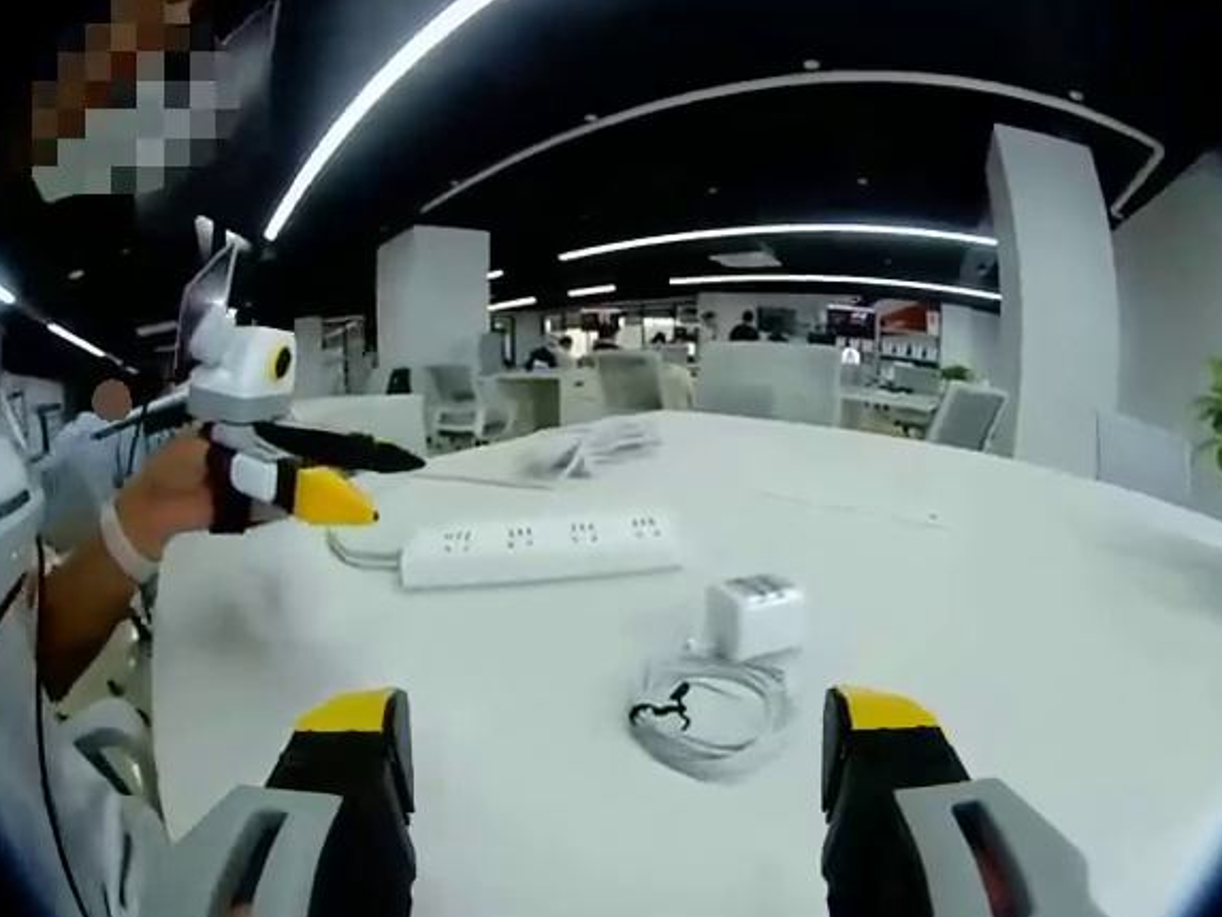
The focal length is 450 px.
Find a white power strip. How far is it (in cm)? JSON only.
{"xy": [625, 542], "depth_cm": 32.3}
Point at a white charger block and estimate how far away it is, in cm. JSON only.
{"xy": [758, 613], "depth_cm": 20.9}
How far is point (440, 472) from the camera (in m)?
0.628
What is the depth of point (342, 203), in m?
3.069
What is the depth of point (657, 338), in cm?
488.5
